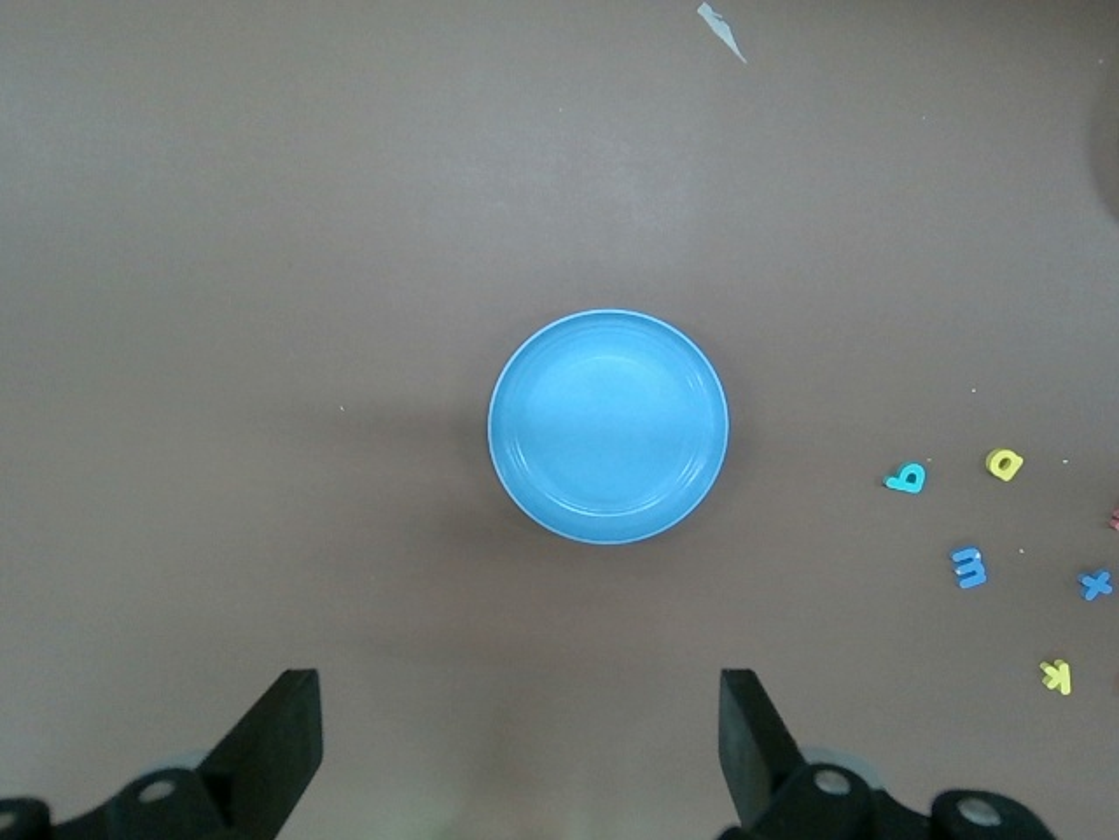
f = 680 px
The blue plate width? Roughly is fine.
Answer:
Best guess: 197 mm.
